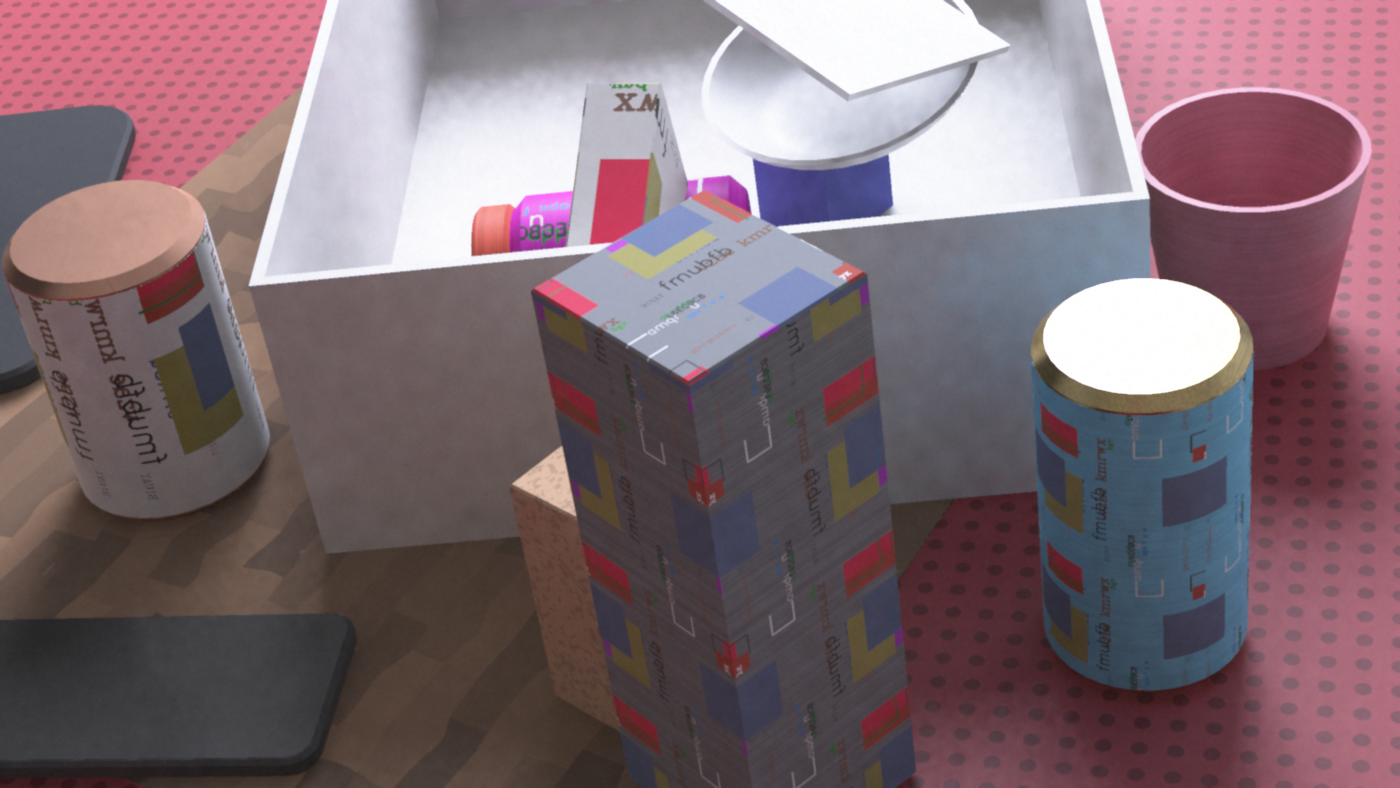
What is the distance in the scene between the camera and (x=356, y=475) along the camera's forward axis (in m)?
0.858

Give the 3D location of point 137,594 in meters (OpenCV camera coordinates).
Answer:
(-0.204, 0.073, 0.875)

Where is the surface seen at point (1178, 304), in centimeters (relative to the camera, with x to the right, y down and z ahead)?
(14.6, -2.7, 73.4)

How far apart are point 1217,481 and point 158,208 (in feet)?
1.294

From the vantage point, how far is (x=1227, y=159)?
36.18 inches

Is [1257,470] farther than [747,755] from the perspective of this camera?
Yes

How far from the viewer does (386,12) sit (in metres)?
1.061

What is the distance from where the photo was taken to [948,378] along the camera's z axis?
829 millimetres

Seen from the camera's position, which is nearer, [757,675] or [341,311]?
[757,675]

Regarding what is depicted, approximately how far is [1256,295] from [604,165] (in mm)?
241

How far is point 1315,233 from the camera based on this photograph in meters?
0.855

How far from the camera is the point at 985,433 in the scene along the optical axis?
844 mm

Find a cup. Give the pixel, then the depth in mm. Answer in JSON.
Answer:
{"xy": [1256, 244], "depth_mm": 854}

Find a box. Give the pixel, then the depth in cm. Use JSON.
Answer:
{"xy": [733, 502], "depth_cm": 64.4}

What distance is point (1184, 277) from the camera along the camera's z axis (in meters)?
0.882

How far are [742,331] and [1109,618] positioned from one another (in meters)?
0.194

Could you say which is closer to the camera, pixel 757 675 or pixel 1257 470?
pixel 757 675

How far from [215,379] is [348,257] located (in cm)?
8.5

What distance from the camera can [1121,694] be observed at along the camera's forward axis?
776 mm
